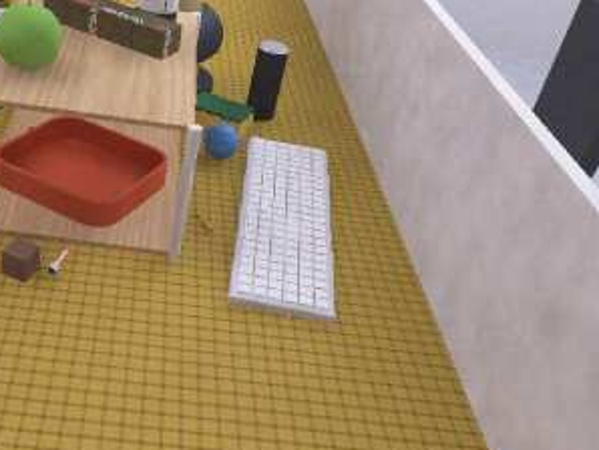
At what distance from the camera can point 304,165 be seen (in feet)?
4.037

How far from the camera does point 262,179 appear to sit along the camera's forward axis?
1.170m

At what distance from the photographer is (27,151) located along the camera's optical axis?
108.2 cm

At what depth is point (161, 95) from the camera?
3.062 ft

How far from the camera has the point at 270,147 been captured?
125.7 cm

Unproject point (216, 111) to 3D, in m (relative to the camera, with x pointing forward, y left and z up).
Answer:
(1.284, 0.141, 0.193)

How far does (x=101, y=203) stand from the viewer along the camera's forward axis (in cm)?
96.4

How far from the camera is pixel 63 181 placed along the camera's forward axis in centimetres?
104.7

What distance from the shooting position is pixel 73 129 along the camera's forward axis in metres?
1.147

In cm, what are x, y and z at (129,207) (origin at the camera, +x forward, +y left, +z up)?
(101.8, 23.0, 2.4)

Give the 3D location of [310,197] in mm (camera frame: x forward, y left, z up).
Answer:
(1150, -13, 41)

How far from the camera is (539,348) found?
2.522 feet

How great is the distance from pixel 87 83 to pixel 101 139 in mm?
230
